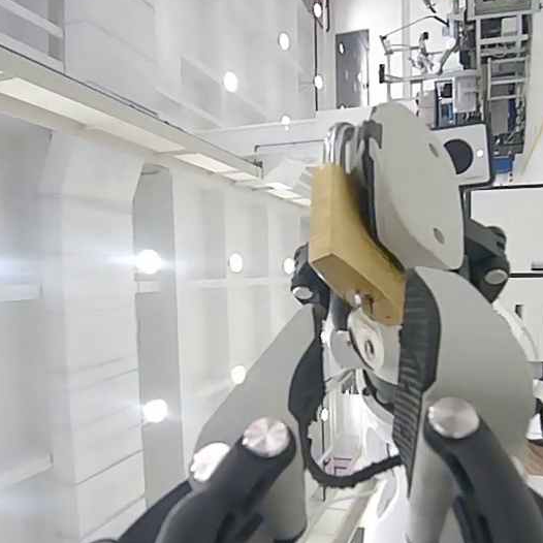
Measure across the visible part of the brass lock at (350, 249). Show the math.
True size ~ 2.3 cm
Edge pixels: (316, 269), (371, 237)
Apparent size = sqrt((371 - 316)**2 + (269 - 237)**2) = 64 px
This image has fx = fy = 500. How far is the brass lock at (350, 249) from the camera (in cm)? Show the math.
Distance from the camera = focal length * true size / apparent size = 500 * 2.3 / 64 = 18.0 cm
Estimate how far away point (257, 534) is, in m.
0.093
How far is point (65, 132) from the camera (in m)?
3.841
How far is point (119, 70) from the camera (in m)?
4.213
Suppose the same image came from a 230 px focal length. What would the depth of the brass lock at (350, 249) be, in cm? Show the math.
Distance from the camera = focal length * true size / apparent size = 230 * 2.3 / 64 = 8.3 cm
